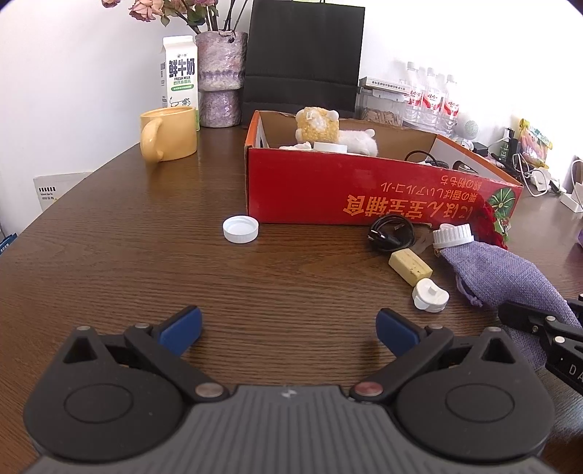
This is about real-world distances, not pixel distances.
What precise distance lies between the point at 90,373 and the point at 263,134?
399 mm

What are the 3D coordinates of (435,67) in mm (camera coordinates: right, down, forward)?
(403, -487, 556)

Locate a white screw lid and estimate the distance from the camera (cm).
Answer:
(241, 228), 22.4 cm

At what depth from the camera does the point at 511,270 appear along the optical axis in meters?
0.150

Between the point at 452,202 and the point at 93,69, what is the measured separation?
96.8cm

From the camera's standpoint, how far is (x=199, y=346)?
14.1cm

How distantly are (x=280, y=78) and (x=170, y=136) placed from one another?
0.998 ft

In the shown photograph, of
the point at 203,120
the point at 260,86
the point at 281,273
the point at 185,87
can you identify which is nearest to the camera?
the point at 281,273

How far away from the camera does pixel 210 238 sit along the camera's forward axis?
0.225 meters

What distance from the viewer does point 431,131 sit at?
0.546m

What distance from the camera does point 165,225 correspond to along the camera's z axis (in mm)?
238

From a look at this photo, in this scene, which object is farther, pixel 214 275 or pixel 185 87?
pixel 185 87

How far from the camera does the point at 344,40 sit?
461 millimetres

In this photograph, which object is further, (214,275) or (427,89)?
(427,89)

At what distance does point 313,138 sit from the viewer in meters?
0.323

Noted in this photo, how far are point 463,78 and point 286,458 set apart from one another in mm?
890

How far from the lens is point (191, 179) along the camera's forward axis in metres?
0.327

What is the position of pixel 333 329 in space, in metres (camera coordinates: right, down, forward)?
(0.026, 0.052, 0.158)
